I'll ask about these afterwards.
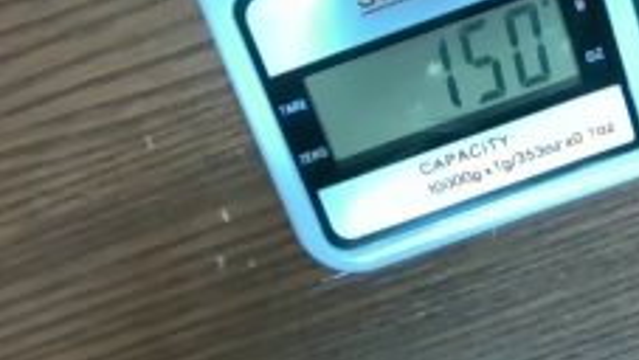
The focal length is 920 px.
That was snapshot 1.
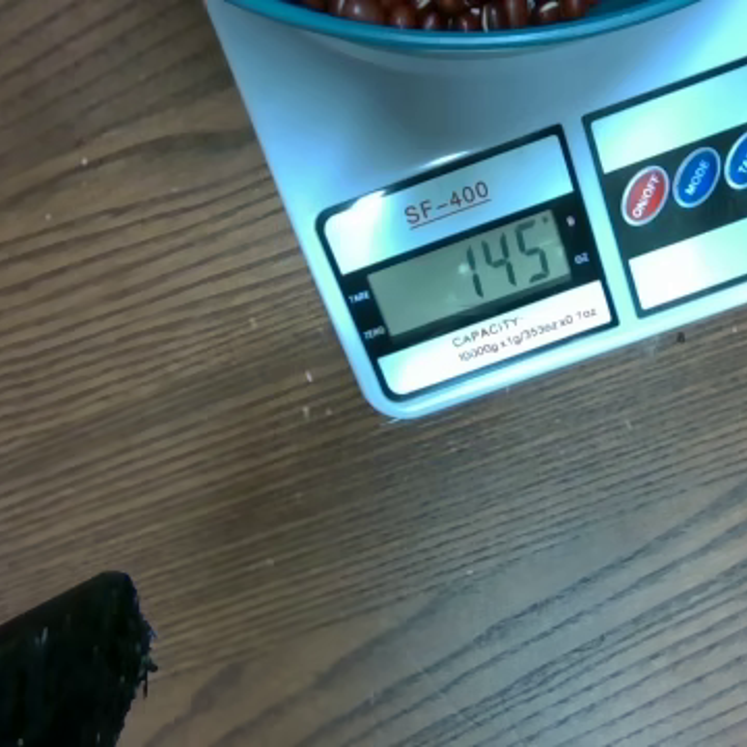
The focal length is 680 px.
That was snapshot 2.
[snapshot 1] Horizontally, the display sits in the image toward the right.
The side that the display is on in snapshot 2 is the right.
